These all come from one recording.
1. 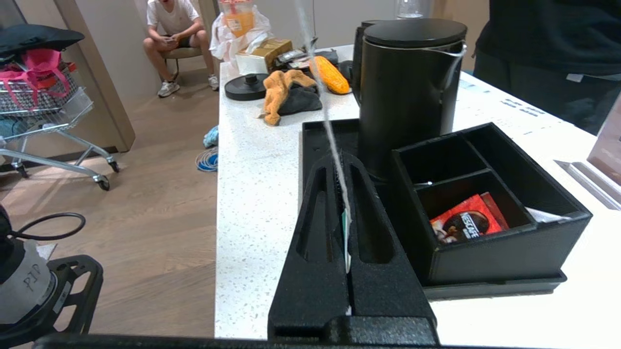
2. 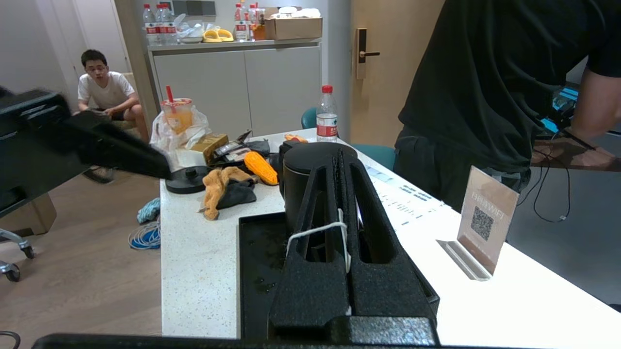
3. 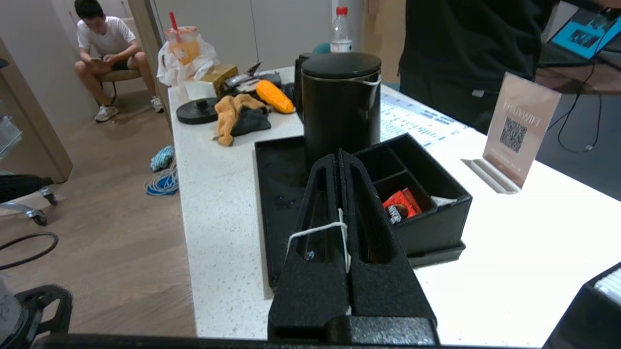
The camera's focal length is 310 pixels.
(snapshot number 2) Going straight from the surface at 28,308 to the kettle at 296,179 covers 192.4 cm.
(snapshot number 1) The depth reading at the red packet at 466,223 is 30.4 cm.
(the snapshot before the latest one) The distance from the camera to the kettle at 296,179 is 47.4 cm.
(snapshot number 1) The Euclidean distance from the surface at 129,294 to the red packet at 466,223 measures 147.9 cm.
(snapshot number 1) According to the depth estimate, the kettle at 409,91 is 36.1 cm from the camera.
